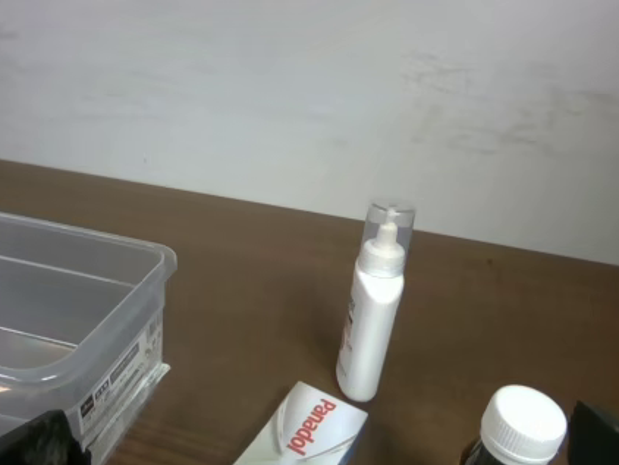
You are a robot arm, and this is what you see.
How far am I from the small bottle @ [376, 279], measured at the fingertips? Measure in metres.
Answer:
The distance separating the small bottle @ [376, 279] from the fingertips is 0.213 m.
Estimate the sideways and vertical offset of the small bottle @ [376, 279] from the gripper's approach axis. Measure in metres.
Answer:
To center the small bottle @ [376, 279] on the tool axis, the gripper moves 0.045 m right and 0.064 m down.
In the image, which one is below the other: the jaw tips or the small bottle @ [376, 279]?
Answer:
In the image, the jaw tips are below the small bottle @ [376, 279].
